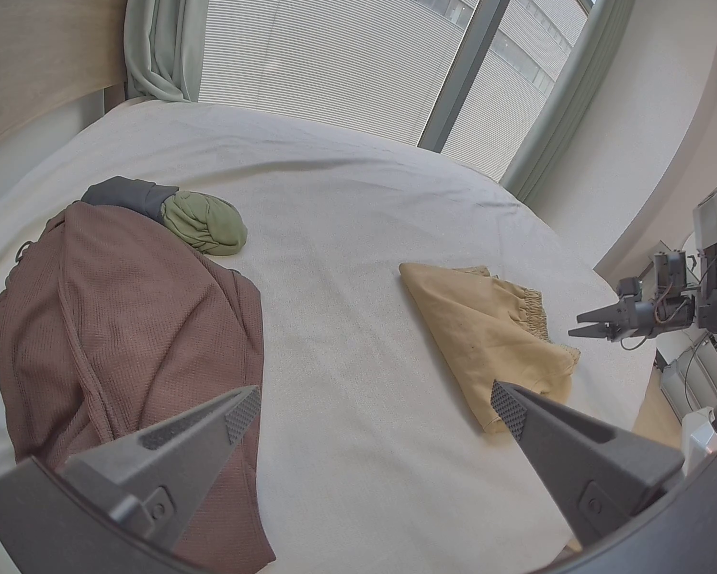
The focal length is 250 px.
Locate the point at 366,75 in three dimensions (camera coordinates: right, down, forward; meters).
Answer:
(0.027, -1.051, 0.981)

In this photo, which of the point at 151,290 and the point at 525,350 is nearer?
the point at 151,290

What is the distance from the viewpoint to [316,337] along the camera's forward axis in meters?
0.276

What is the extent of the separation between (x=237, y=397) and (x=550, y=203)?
2279 millimetres

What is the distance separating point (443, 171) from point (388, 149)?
10.45 inches

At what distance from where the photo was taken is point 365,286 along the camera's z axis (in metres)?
0.351

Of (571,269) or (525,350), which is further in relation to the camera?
(571,269)

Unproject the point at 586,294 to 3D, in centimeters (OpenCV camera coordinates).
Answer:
(70.9, 4.1, 59.4)

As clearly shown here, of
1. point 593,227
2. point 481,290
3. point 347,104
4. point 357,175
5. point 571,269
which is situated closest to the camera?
point 481,290

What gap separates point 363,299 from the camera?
0.334 meters

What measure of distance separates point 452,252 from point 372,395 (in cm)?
35.2

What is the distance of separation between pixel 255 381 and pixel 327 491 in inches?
4.56

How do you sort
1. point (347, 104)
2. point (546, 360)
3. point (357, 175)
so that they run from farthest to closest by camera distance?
1. point (347, 104)
2. point (357, 175)
3. point (546, 360)

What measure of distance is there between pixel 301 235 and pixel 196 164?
0.308m

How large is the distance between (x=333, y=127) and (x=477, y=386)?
115.4cm

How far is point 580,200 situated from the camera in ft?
4.517

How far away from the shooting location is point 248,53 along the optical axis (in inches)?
29.50

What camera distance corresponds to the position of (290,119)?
0.910m

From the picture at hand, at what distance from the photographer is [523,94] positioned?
112.7 cm

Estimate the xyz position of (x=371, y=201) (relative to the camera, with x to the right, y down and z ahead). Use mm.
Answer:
(28, -189, 532)

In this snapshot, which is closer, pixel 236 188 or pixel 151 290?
pixel 151 290

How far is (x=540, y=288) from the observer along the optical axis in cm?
51.1

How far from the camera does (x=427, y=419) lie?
0.243m
